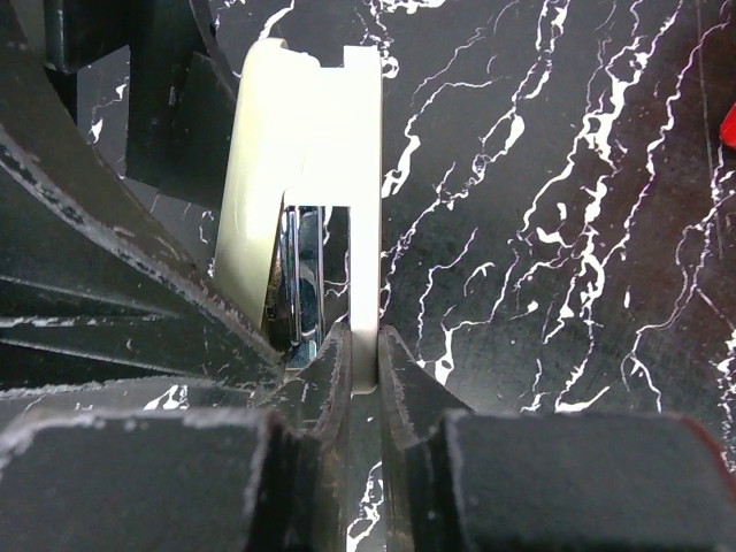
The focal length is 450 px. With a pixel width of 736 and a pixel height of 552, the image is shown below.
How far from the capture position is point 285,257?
13.2cm

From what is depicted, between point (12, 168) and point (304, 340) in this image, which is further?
point (304, 340)

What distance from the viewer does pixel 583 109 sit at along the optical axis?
0.311 meters

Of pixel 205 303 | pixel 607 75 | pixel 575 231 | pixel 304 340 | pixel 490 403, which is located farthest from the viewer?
pixel 607 75

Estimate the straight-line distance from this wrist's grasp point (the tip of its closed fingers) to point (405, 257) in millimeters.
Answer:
151

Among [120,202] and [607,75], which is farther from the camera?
[607,75]

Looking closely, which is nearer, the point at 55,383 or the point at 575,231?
the point at 55,383

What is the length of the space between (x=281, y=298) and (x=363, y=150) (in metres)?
0.049

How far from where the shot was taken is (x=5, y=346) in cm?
10.6

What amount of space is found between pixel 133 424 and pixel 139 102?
16.6 centimetres

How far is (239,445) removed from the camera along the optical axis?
1.36 inches

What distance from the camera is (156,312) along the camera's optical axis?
0.343 ft

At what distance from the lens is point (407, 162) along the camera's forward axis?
30.8 cm

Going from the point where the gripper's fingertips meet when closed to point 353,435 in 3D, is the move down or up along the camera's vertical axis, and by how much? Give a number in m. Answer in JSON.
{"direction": "down", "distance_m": 0.074}

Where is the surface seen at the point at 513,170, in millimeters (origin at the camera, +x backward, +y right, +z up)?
(-304, 95, 74)

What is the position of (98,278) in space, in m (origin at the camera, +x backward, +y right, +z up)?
(-0.096, -0.059, 0.000)

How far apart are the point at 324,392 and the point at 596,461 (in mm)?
64

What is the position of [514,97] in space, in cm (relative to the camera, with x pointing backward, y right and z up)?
(-31.5, 10.0, 12.9)

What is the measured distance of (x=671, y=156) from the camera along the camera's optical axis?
0.987ft

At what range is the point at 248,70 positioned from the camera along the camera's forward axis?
11.7 centimetres

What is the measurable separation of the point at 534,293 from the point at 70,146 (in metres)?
0.260

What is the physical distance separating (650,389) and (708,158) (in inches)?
6.38

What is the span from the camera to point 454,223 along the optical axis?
297mm

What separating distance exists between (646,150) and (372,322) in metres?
0.271

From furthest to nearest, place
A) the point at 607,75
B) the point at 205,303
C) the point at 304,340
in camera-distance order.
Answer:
the point at 607,75
the point at 304,340
the point at 205,303

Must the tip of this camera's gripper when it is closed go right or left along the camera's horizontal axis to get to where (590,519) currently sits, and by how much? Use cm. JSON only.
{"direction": "right", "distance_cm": 1.6}

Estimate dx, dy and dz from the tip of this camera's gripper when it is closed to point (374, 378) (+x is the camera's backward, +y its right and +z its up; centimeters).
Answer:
(1.3, 0.2, -1.0)
